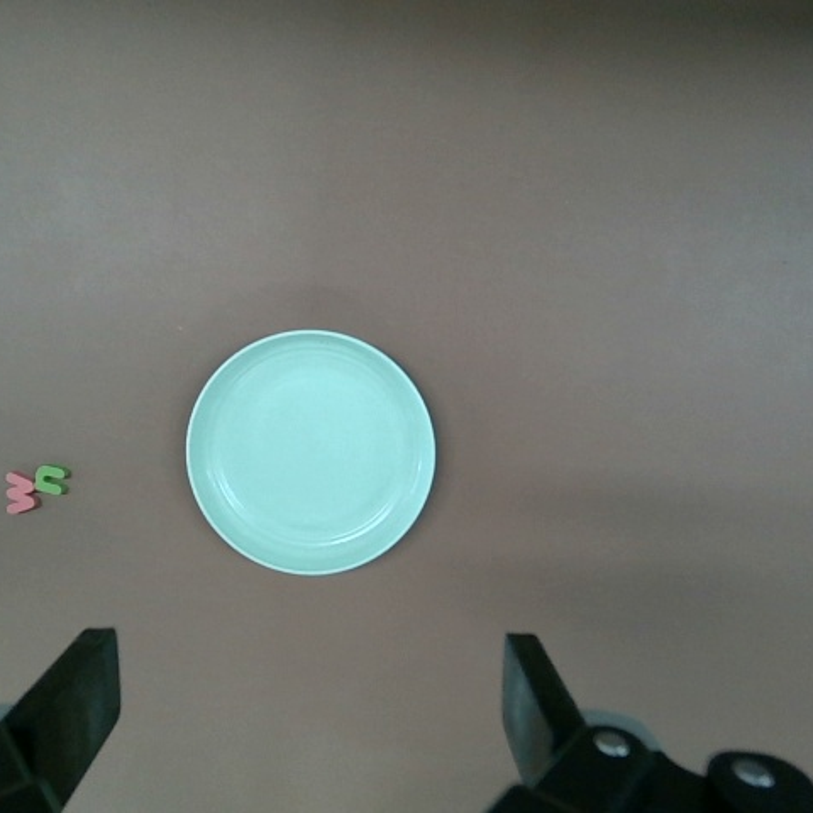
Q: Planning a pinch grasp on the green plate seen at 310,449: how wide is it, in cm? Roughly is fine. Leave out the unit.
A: 20
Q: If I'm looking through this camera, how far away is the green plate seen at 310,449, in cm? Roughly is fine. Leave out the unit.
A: 54
